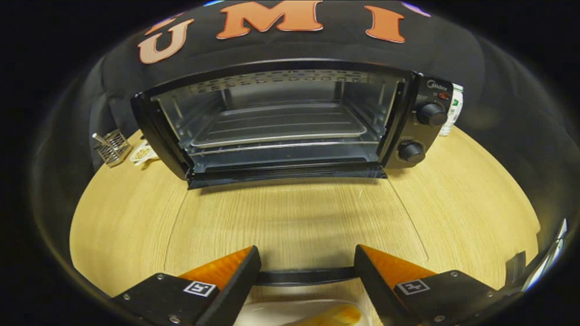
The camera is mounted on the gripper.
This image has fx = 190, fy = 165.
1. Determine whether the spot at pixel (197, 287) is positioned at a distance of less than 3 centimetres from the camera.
nope
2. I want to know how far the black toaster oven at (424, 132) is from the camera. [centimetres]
about 18.7 centimetres
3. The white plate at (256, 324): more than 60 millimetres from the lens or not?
yep
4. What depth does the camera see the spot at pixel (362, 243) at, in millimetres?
about 184 millimetres
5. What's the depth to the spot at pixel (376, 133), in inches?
about 9.2 inches
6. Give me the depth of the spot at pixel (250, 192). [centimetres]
about 25.9 centimetres
